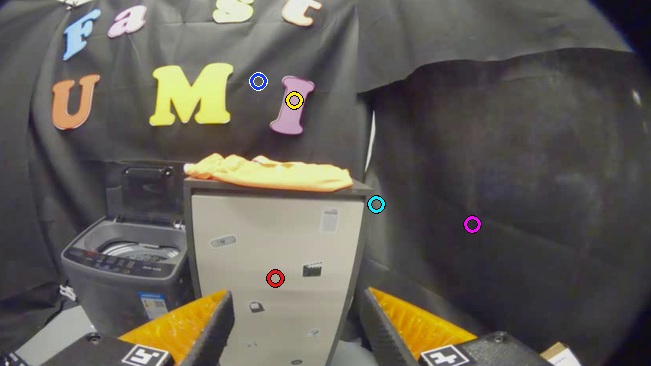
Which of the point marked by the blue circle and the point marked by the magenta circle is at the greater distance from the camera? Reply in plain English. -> The point marked by the blue circle is further.
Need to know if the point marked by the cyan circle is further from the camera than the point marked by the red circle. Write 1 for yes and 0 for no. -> 1
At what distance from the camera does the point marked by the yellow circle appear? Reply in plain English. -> 107.5 cm from the camera.
